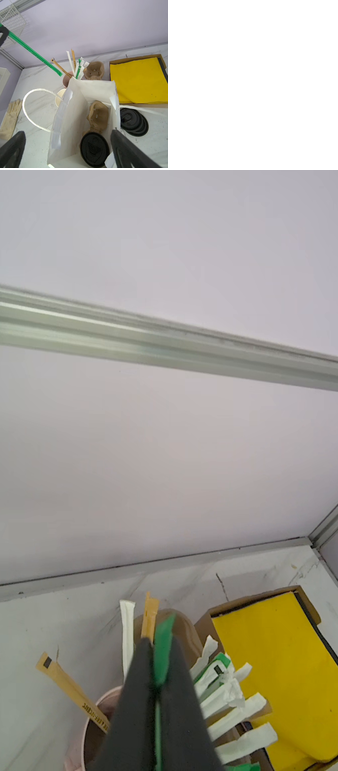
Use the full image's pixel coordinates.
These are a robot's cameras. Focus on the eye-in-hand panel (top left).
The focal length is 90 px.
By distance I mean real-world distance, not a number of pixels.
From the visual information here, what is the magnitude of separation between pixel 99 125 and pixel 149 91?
238mm

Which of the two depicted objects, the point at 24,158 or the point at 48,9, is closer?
the point at 48,9

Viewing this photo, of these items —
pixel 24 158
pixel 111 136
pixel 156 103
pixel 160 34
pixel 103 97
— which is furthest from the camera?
pixel 160 34

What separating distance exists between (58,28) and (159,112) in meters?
0.584

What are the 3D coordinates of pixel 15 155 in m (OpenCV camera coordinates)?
(-0.059, 0.058, 0.073)

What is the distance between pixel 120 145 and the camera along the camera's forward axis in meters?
0.086

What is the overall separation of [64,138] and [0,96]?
0.663 meters

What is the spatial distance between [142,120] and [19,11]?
2.244 feet

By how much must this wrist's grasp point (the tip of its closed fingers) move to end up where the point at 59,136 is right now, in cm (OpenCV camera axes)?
(-4.8, 8.5, 15.7)

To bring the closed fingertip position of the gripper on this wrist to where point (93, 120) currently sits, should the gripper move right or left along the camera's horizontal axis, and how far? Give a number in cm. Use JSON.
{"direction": "right", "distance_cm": 5.6}

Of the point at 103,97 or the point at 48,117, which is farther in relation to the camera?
the point at 48,117

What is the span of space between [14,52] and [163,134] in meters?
0.969

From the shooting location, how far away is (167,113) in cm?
42.3

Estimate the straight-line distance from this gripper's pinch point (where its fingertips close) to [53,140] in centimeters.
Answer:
16.3

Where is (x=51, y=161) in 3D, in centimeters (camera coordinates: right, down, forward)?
(-7.4, 16.0, 20.3)

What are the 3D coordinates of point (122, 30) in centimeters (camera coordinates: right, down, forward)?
(18.5, -25.5, 51.3)

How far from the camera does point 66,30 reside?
1.669 feet

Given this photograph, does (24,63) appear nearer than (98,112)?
No

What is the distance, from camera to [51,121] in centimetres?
51.1

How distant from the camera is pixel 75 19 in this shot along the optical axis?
1.498 ft

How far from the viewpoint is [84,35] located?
21.18 inches

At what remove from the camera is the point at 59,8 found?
16.16 inches

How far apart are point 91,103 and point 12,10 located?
1.829ft

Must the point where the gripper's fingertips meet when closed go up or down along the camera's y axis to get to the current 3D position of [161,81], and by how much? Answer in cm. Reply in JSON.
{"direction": "up", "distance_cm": 6.0}

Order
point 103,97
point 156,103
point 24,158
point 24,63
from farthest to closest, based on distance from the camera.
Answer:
point 24,63 > point 24,158 > point 156,103 > point 103,97

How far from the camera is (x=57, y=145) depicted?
0.777 feet

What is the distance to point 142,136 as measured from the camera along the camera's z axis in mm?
406
